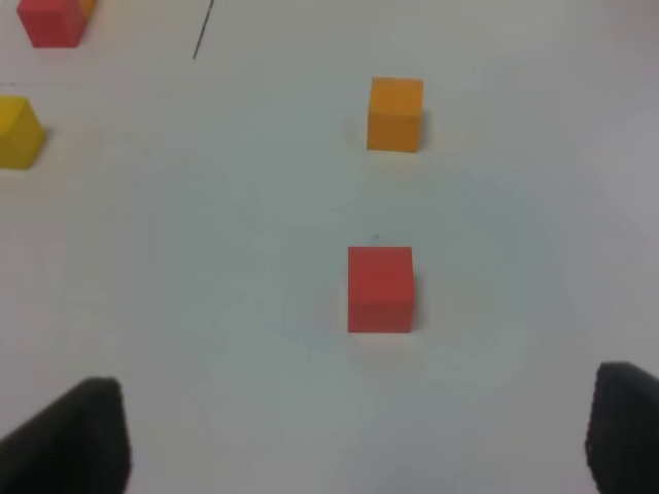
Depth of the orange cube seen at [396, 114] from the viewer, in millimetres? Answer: About 475 millimetres from the camera.
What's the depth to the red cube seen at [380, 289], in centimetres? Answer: It's 37.2 centimetres away.
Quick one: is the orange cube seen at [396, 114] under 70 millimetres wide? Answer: yep
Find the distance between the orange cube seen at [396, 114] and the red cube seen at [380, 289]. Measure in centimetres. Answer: Just about 16.4 centimetres.
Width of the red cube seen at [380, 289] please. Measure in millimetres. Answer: Maybe 40 millimetres.
